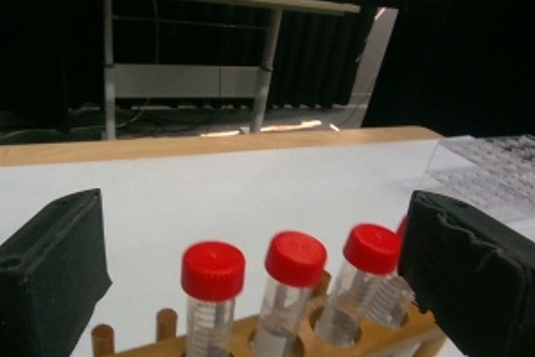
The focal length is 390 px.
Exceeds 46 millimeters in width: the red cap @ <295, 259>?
No.
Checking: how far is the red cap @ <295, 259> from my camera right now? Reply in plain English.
From the viewpoint of this photo, the red cap @ <295, 259> is 133 millimeters away.
